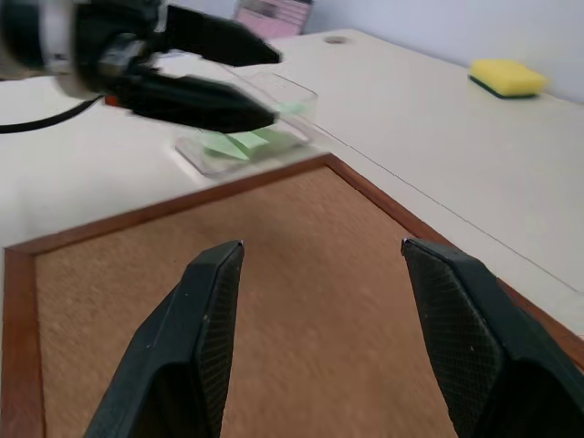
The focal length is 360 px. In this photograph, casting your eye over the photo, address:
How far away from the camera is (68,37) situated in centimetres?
17.5

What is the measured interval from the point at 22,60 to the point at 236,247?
18.4cm

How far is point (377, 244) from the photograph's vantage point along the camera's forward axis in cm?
27.1

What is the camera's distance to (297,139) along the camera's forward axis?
16.15 inches

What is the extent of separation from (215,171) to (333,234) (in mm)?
145

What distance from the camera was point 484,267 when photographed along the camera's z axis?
7.4 centimetres

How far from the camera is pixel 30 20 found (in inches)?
6.97

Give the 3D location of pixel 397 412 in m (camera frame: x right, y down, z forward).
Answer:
(0.055, 0.096, 0.177)

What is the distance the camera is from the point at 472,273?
0.237ft

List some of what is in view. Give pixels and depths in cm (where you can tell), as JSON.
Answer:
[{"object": "pale green square paper note", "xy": [245, 140], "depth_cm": 37.2}, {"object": "clear plastic box", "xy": [294, 96]}]

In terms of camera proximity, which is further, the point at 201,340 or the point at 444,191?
the point at 444,191

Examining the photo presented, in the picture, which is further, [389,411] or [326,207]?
[326,207]

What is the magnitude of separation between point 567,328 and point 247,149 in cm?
29.5

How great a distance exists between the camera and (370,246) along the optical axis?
0.268 metres

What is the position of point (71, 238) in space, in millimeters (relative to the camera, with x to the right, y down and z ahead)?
(-159, 15, 263)

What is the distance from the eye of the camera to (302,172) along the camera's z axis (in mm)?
350

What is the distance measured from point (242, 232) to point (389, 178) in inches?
6.58

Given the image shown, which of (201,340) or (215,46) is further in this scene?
(215,46)
